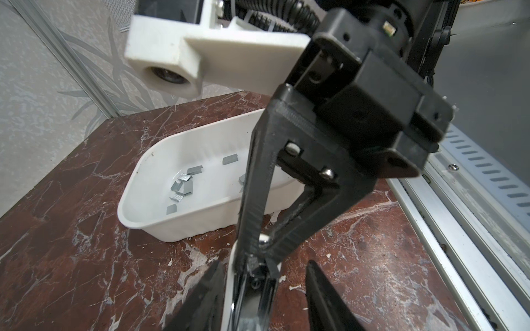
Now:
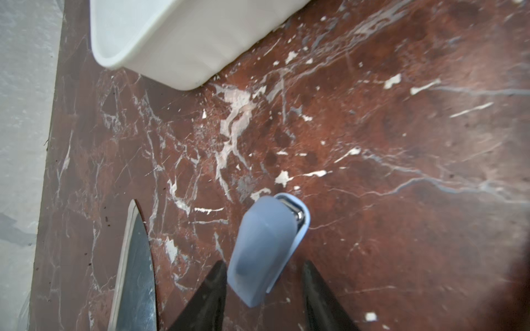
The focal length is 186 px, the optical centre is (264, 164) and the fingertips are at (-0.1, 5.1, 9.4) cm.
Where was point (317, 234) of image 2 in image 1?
out of view
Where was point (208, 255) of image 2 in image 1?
out of view
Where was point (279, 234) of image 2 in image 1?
out of view
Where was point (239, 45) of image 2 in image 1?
[209, 229]
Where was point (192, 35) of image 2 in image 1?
[185, 223]
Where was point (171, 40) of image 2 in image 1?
[172, 224]
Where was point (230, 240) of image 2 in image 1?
out of view
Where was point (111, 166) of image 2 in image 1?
[53, 286]
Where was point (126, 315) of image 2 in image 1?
out of view
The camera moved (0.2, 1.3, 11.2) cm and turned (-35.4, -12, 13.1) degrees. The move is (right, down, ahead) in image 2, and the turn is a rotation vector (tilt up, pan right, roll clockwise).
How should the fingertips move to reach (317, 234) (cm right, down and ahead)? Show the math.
Same point in image 1: out of view, so can't triangulate
Estimated depth ≈ 11.2 cm
Right of the camera ≈ 3.2 cm
Down from the camera ≈ 3.9 cm
Offset = (right, down, depth) − fingertips = (3.2, 3.9, 11.2) − (-0.1, 5.1, 9.4) = (3.3, -1.2, 1.8) cm
If I closed now, would that point be between the fingertips? no
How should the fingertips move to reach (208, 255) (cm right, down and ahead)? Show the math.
Same point in image 1: out of view, so can't triangulate
Estimated depth ≈ 15.0 cm
Right of the camera ≈ -4.5 cm
Down from the camera ≈ 6.9 cm
Offset = (right, down, depth) − fingertips = (-4.5, 6.9, 15.0) − (-0.1, 5.1, 9.4) = (-4.4, 1.8, 5.6) cm
If I closed now, would that point be between the fingertips? no
